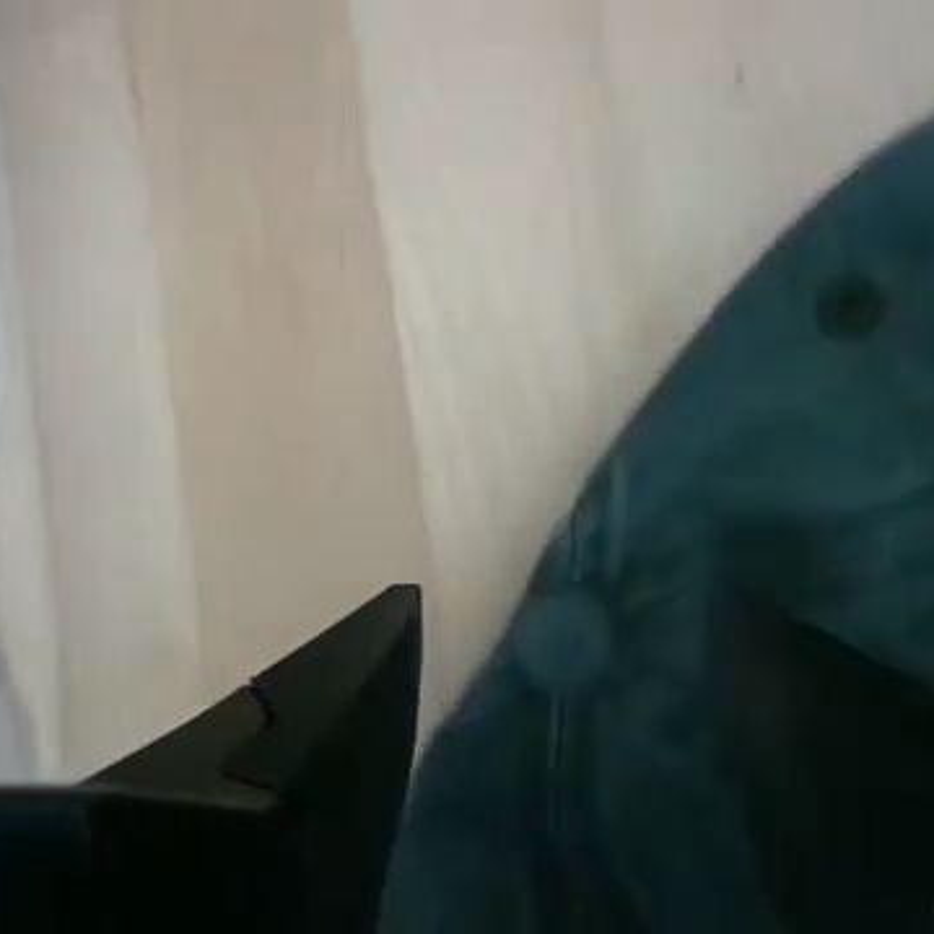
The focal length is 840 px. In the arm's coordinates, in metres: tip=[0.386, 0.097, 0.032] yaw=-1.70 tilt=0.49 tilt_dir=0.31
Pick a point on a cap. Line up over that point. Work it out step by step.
Cap: pixel (901, 494)
Going straight down, the gripper lands at: (587, 611)
Offset right in the picture: about 0.045 m
Offset up in the picture: about 0.017 m
Picture right, in the arm's axes = (cos(yaw), sin(yaw)) = (cos(-1.70), sin(-1.70)) = (-0.129, -0.992)
Picture up, in the arm's axes = (-sin(yaw), cos(yaw)) = (0.992, -0.129)
Move = offset right * picture right + offset up * picture up = 0.045 * (-0.129, -0.992) + 0.017 * (0.992, -0.129) = (0.011, -0.047) m
Goal = tip + move = (0.386, 0.097) + (0.011, -0.047) = (0.397, 0.050) m
Distance to move = sqrt(0.011^2 + (-0.047)^2) = 0.048 m
Lined up before moving (within 0.02 m)? 0.048 >= 0.02, so no
